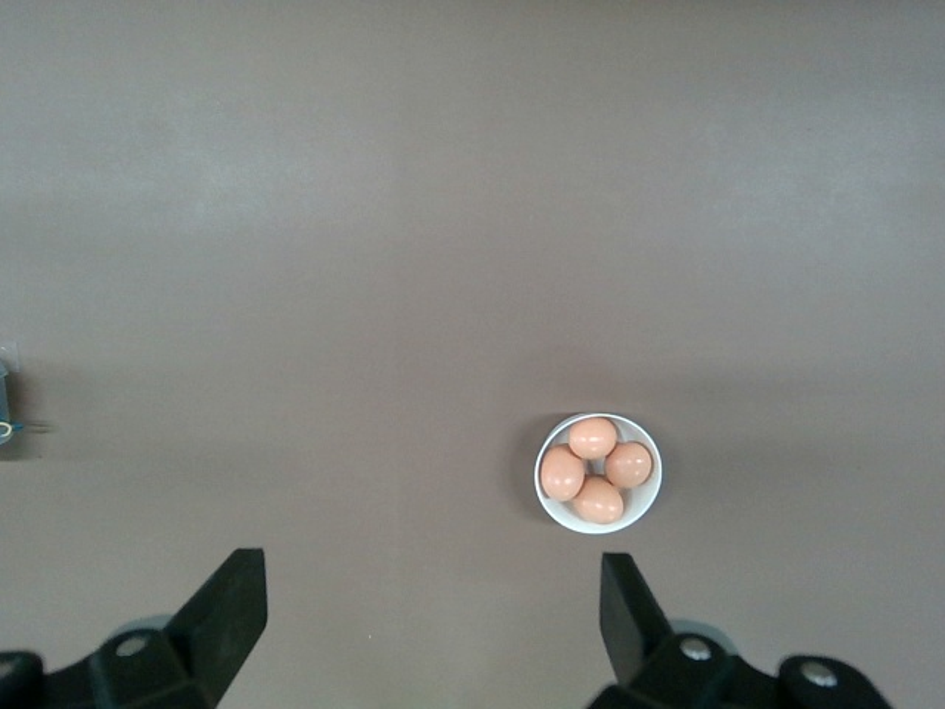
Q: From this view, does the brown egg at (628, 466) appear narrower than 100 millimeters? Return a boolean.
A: true
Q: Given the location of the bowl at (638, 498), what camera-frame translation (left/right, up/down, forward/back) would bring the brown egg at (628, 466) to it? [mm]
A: right 14 millimeters, down 34 millimeters, forward 14 millimeters
